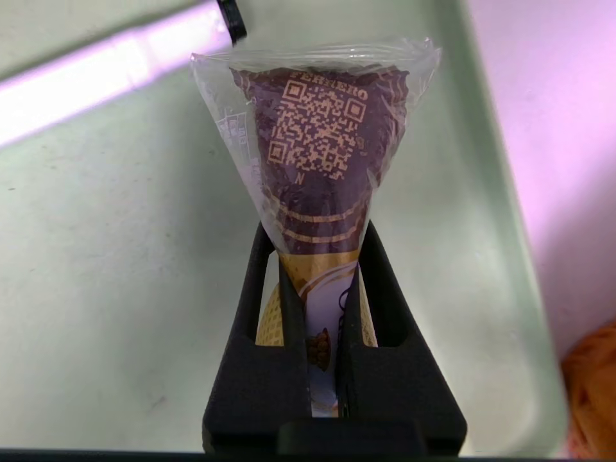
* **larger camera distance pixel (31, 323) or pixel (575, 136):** pixel (575, 136)
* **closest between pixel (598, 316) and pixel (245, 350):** pixel (245, 350)
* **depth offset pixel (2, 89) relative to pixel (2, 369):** -3.6cm
